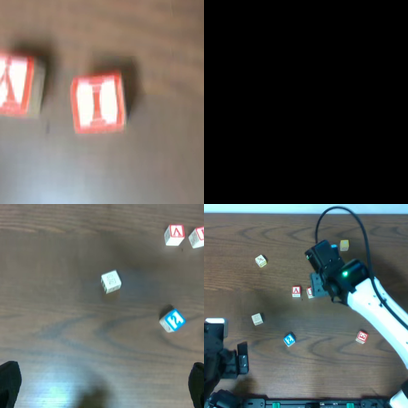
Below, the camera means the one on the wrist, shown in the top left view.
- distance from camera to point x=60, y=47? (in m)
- About 0.28 meters.
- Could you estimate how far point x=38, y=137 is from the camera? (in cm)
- About 28 centimeters.
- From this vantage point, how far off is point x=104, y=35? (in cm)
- About 28 centimeters.
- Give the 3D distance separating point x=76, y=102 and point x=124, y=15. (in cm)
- About 7 centimeters.
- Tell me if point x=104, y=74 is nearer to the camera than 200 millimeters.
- No.
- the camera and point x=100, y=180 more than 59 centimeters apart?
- No.
